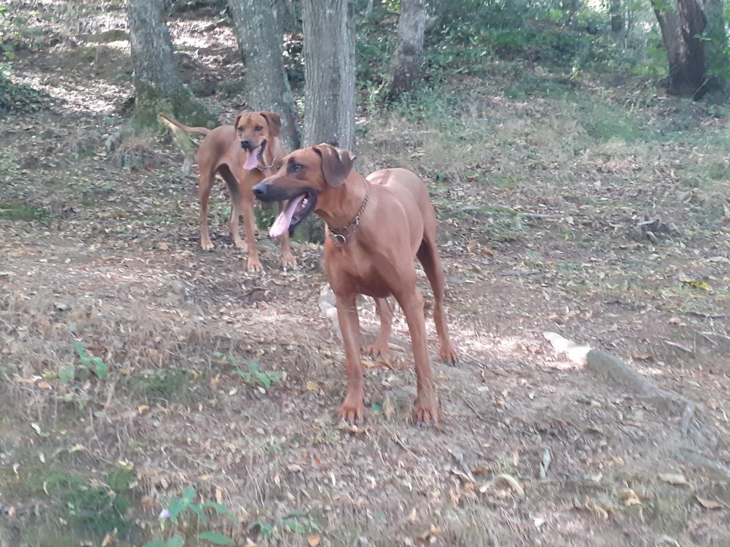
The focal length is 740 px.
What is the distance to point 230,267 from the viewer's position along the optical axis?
775 cm

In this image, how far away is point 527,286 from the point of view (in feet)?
26.6

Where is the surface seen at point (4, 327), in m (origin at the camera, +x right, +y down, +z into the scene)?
(-2.29, 0.34, 4.73)

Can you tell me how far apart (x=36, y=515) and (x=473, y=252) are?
6.61 m

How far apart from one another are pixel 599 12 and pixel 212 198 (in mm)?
18826

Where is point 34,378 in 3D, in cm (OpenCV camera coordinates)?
(-187, 59, 421)

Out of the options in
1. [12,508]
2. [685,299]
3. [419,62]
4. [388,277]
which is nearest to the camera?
[12,508]

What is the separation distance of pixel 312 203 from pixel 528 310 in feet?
12.4

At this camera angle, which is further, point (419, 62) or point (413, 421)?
point (419, 62)

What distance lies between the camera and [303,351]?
17.4 feet

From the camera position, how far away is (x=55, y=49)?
17281 mm

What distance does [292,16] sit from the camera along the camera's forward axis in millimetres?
18359

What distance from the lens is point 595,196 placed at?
11820mm

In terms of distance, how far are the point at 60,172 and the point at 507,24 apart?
1433cm

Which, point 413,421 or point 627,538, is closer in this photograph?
point 627,538

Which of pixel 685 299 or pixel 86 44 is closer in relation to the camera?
pixel 685 299

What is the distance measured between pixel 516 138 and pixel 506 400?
34.2 ft

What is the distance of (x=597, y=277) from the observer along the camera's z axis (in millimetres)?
8547

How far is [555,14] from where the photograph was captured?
21172mm

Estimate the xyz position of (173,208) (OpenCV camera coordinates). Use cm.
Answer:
(-257, -87, 997)

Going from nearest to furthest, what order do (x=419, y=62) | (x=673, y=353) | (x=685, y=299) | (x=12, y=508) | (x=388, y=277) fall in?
(x=12, y=508) → (x=388, y=277) → (x=673, y=353) → (x=685, y=299) → (x=419, y=62)

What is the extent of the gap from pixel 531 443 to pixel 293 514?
1702 mm

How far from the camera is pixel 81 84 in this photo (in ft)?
51.8
